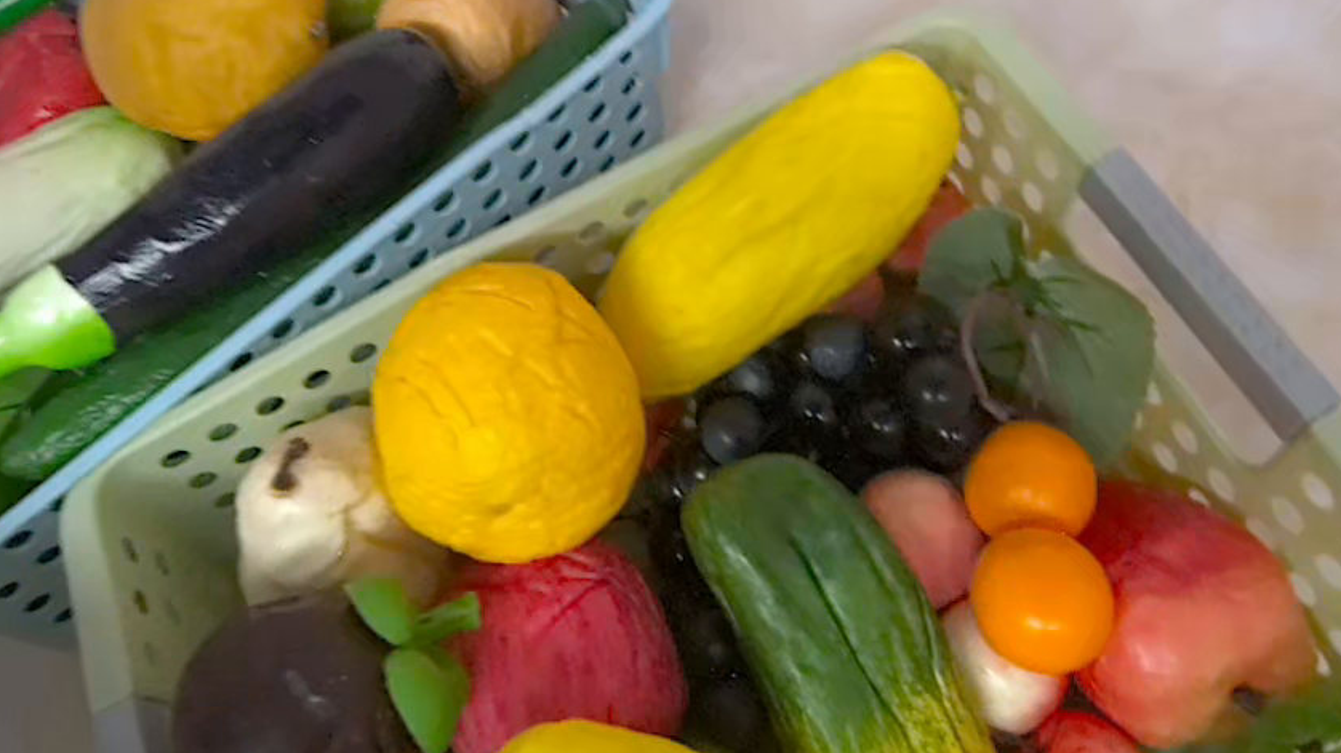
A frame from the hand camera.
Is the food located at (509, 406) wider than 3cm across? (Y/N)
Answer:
Y.
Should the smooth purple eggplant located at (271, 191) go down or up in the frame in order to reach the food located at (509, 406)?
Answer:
Down.
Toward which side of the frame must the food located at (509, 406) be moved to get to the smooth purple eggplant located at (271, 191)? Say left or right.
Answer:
Left.
